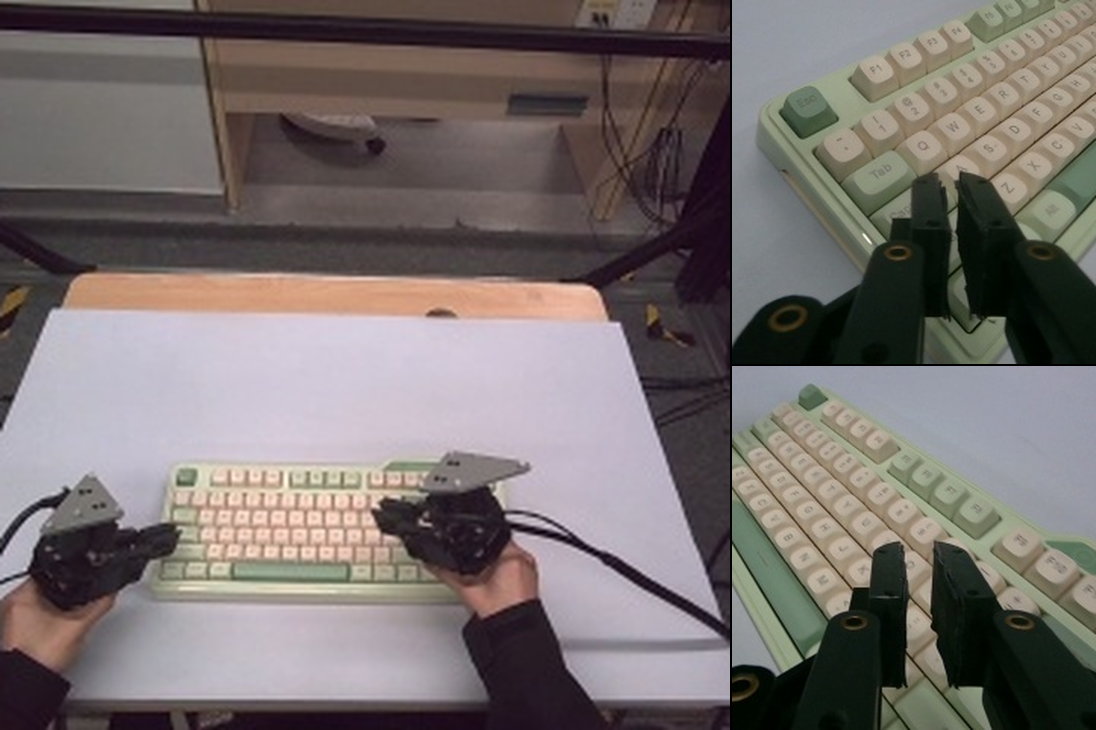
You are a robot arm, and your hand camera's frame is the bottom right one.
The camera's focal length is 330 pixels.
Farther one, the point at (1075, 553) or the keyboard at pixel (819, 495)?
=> The keyboard at pixel (819, 495).
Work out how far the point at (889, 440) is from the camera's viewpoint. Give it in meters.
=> About 0.211 m.
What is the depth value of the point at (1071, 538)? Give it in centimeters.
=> About 16.8 cm.
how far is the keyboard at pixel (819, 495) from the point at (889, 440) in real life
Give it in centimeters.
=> About 5.7 cm.
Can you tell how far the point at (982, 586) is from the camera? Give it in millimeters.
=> About 81 mm.
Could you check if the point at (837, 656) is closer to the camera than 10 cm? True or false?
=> True.
